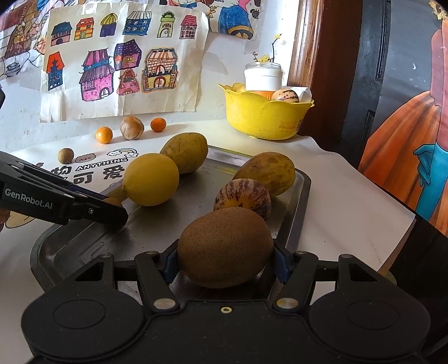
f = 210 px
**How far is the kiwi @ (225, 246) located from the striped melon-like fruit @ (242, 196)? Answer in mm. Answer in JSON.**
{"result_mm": 81}

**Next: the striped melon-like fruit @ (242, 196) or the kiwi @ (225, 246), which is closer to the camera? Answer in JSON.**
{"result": "kiwi"}

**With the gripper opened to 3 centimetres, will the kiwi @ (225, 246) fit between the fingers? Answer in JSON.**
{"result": false}

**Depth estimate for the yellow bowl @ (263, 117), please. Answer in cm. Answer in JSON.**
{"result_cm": 38.4}

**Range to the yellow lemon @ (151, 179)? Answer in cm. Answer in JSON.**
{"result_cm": 19.1}

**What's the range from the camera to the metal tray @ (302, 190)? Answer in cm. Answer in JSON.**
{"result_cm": 24.7}

